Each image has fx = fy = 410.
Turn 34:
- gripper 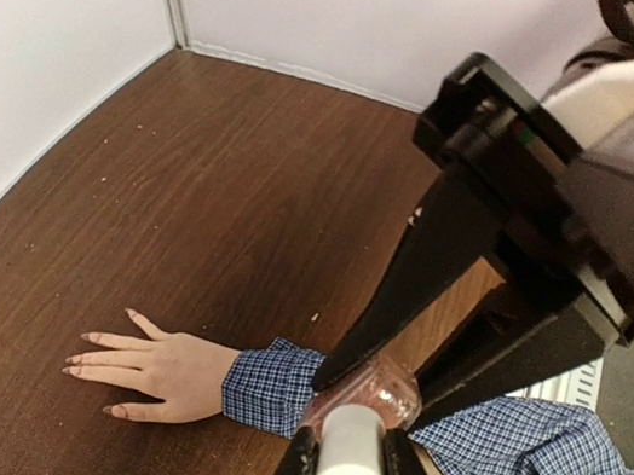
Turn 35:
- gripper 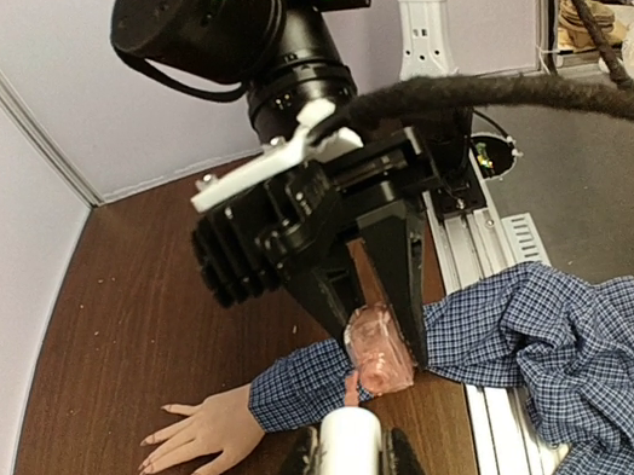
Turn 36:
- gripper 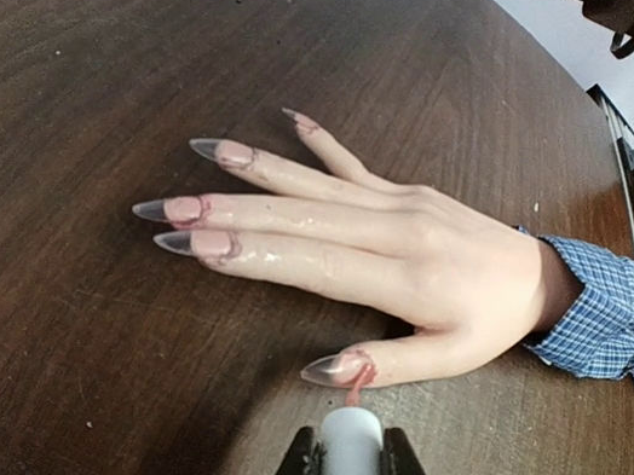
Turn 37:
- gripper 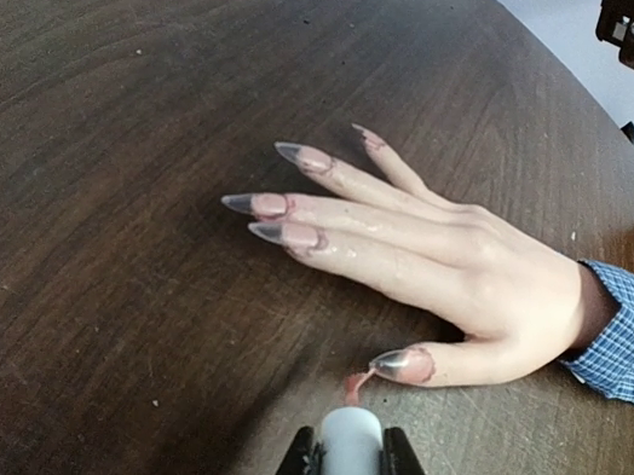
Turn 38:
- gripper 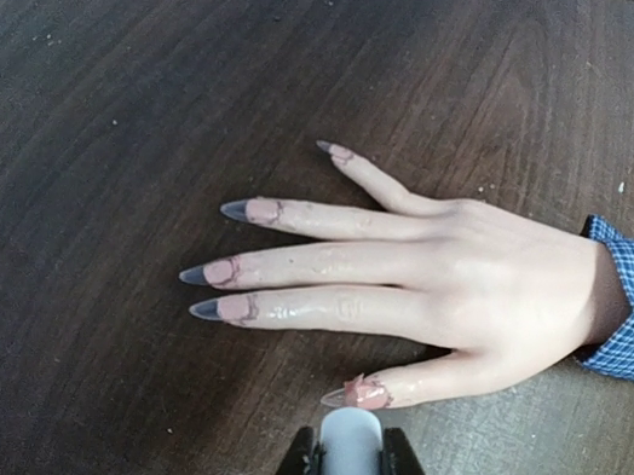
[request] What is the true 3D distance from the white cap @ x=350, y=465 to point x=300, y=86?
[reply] The distance from the white cap @ x=350, y=465 to point x=300, y=86 is 18.5 centimetres.
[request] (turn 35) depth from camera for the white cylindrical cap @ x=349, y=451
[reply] The white cylindrical cap @ x=349, y=451 has a depth from the camera of 7.9 centimetres.
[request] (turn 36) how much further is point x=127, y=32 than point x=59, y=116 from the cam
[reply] Relative to the camera, point x=127, y=32 is deeper than point x=59, y=116 by 3.1 centimetres.
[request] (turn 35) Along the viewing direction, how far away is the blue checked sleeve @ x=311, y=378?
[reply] The camera sees the blue checked sleeve @ x=311, y=378 at a depth of 37.7 centimetres.
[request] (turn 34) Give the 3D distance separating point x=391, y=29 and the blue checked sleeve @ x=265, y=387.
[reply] From point x=391, y=29 to the blue checked sleeve @ x=265, y=387 it is 52.0 centimetres.
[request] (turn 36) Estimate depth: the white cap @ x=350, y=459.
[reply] From where the picture was taken, the white cap @ x=350, y=459 is about 7.6 centimetres away.
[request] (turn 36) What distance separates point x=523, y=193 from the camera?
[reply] Point x=523, y=193 appears at a camera distance of 26.2 centimetres.
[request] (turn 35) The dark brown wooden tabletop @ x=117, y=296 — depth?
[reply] The distance between the lens and the dark brown wooden tabletop @ x=117, y=296 is 63.0 centimetres.
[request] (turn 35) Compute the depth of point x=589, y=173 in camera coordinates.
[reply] Looking through the camera, point x=589, y=173 is about 46.7 centimetres away.
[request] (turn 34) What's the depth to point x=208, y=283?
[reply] Seen from the camera, point x=208, y=283 lies at a depth of 42.8 centimetres.
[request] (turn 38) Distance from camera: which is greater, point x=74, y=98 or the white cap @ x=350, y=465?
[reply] Comparing how far point x=74, y=98 and the white cap @ x=350, y=465 are from the camera, the farther is point x=74, y=98.
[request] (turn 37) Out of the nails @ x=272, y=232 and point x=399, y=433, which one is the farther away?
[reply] Looking at the nails @ x=272, y=232 and point x=399, y=433, the one further back is the nails @ x=272, y=232.
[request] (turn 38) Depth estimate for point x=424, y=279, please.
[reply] Along the camera's viewing axis, point x=424, y=279 is 15.5 centimetres out.
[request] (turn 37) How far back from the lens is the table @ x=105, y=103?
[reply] Relative to the camera, the table @ x=105, y=103 sits at a depth of 15.1 centimetres.
